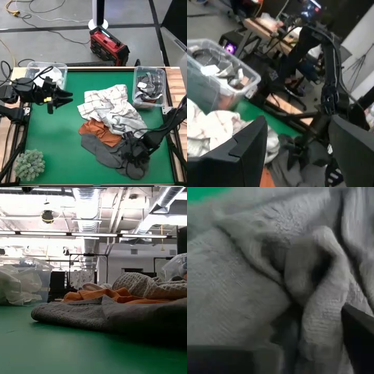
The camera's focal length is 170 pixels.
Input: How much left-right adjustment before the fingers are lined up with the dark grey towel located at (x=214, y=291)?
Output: left: 64 mm
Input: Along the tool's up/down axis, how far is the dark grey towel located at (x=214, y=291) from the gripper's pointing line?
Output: up: 16 mm
